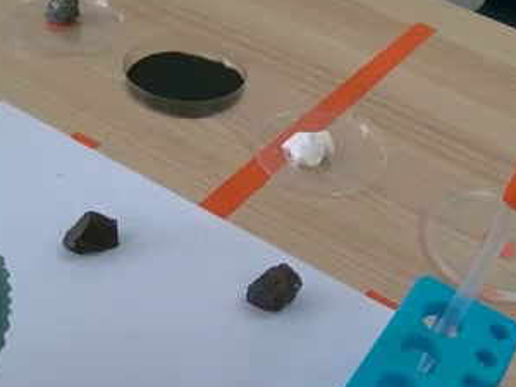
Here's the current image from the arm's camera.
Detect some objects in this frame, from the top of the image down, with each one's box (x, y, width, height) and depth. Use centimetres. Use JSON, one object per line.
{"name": "black powder dish", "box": [124, 41, 122, 78], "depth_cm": 49.3}
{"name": "clear petri dish", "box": [251, 110, 136, 88], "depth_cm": 47.0}
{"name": "white chunk", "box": [282, 131, 52, 38], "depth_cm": 44.9}
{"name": "dark brown rock", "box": [64, 212, 55, 43], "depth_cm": 36.4}
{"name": "dark brown rock", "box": [246, 263, 57, 48], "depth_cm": 35.6}

